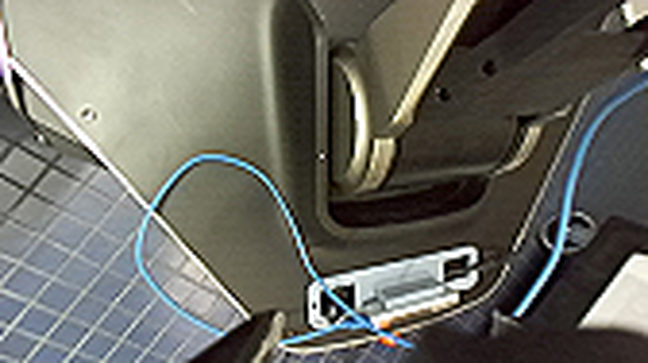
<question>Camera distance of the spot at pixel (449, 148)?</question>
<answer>27.4cm</answer>
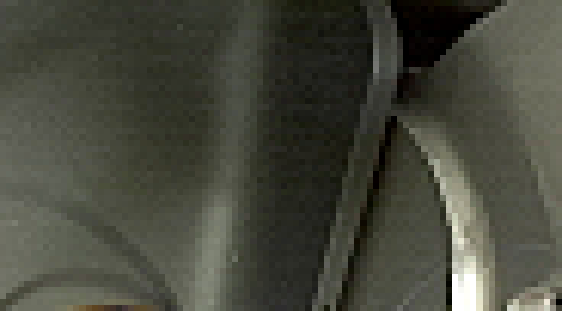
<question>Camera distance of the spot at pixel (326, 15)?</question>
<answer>17.6cm</answer>
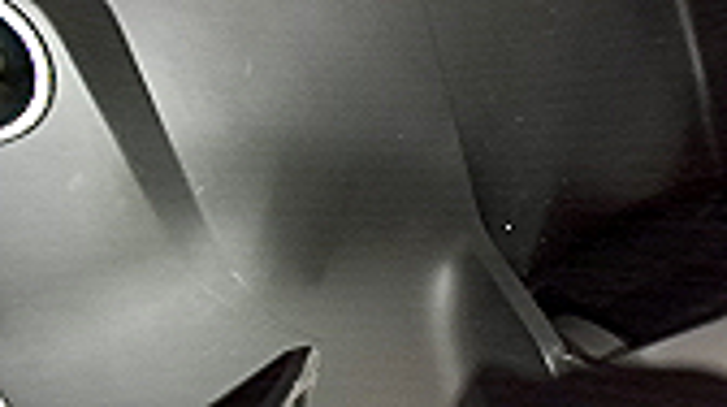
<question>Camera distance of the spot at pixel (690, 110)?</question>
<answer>25.0cm</answer>
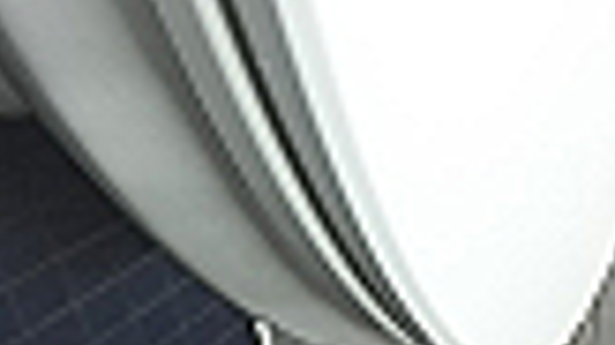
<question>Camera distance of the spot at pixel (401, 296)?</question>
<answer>20.4cm</answer>
